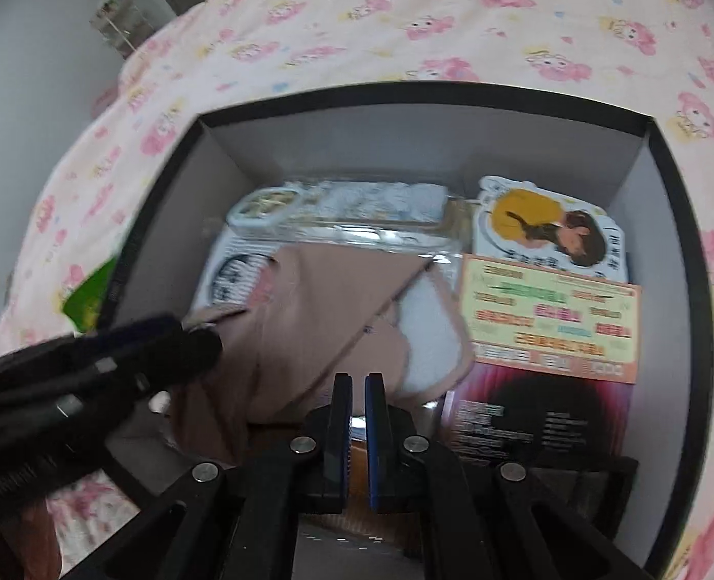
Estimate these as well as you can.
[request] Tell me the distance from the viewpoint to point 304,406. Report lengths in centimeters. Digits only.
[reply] 14.2
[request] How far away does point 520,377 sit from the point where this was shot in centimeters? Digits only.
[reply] 12.7
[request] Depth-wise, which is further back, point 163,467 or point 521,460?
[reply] point 163,467
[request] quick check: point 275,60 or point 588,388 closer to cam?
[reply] point 588,388
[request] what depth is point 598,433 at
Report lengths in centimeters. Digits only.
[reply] 10.6
